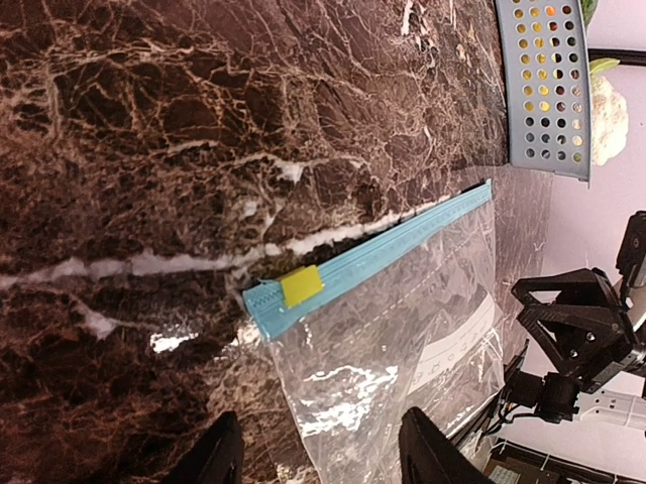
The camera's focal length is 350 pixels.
<question>How far is point [121, 78] from me, looking through this camera?
[1] 4 cm
[2] 6 cm</question>
<answer>[2]</answer>
<question>distance camera point [301, 239]
[1] 18 cm
[2] 11 cm</question>
<answer>[2]</answer>
<question>Find the real distance, not the image one, between point [62, 446] and point [74, 208].
[1] 6 cm
[2] 12 cm</question>
<answer>[1]</answer>
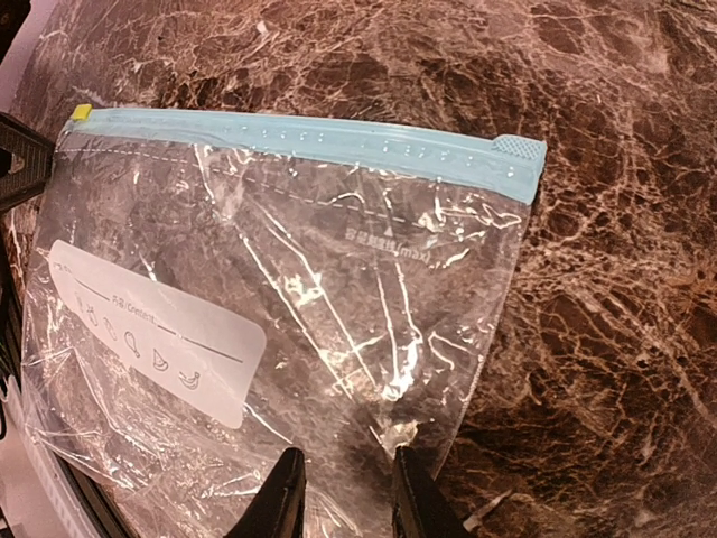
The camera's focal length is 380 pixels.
<question>How far is point [61, 387] from me, looking through this camera?
[1] 27 cm
[2] 19 cm</question>
<answer>[2]</answer>
<question>distance camera point [547, 351]
[1] 16 cm
[2] 2 cm
[3] 4 cm
[4] 8 cm</question>
<answer>[4]</answer>
<question>Find the real distance, not the image one, between point [547, 351] and point [360, 196].
[1] 6 cm
[2] 12 cm
[3] 3 cm</question>
<answer>[1]</answer>
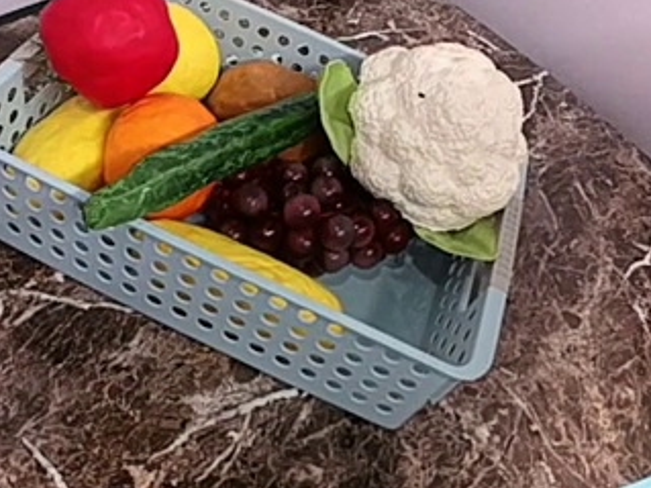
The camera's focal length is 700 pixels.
<question>How far is point [388, 188] from me, looking through this camera?
[1] 39 cm
[2] 18 cm</question>
<answer>[1]</answer>
<question>distance camera point [135, 78]
[1] 109 cm
[2] 191 cm
[3] 62 cm
[4] 36 cm</question>
<answer>[4]</answer>
<question>Find the real distance, not the image one, between point [129, 431] and point [649, 233].
[1] 48 cm
[2] 104 cm
[3] 10 cm
[4] 22 cm</question>
<answer>[1]</answer>
